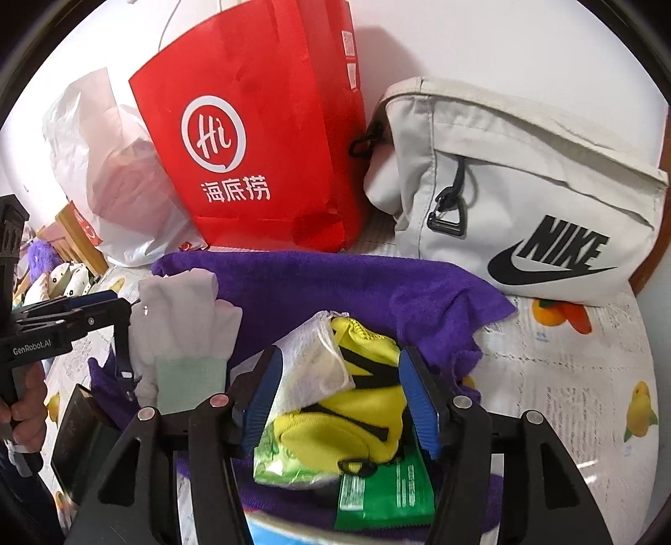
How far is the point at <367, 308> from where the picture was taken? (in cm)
about 22.3 cm

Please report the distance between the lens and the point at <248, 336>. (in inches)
about 9.0 in

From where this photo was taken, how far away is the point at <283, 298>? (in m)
about 0.248 m

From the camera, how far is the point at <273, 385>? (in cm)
about 9.8 cm

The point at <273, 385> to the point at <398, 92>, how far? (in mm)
about 213 mm

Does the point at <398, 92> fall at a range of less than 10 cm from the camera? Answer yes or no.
no

